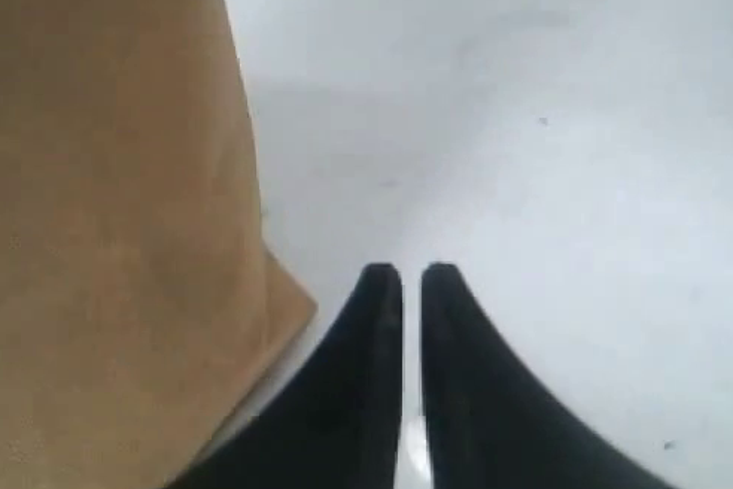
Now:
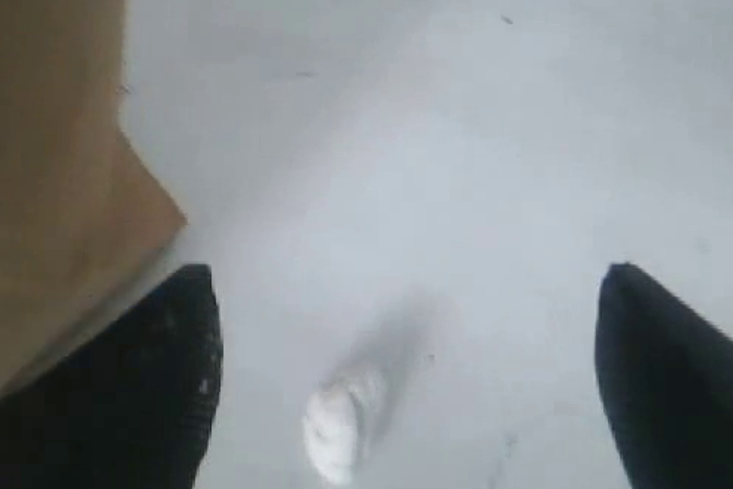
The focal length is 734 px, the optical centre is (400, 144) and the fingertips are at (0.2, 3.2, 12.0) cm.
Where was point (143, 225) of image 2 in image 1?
[291, 313]
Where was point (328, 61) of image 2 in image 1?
[407, 173]
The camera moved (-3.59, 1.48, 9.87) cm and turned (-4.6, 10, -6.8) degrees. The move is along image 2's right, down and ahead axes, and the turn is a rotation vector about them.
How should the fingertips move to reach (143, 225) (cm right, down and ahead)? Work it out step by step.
Same point in image 1: (291, 313)
Lens distortion: small, but the parallax is too slight for a reliable depth
Depth ~ 22.4 cm
Right of the camera = (x - centre x) * depth / focal length = (143 - 400) * 22.4 / 734 = -7.8 cm
Down from the camera = (y - centre y) * depth / focal length = (225 - 144) * 22.4 / 734 = 2.5 cm
Offset = (right, down, depth) - fingertips = (-7.8, 2.5, 22.4) - (0.2, 3.2, 12.0) = (-8.0, -0.7, 10.4) cm
Between the fingers? no
